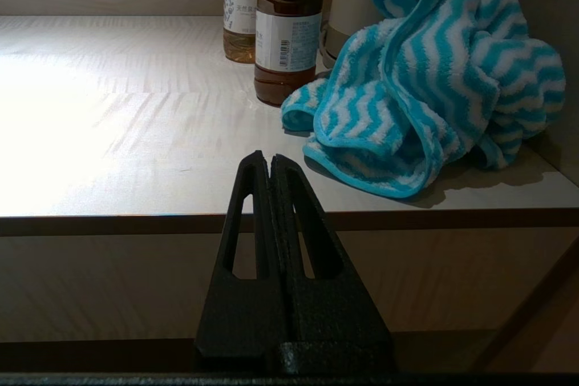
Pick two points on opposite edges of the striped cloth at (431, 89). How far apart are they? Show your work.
True span ≈ 16.3 cm
Opposite edges: (354, 33), (517, 151)
Span in pixels = √((517 − 354)² + (151 − 33)²) = 201 px
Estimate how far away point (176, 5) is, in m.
0.66
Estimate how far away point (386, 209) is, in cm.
26.8
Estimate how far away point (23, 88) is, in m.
0.42
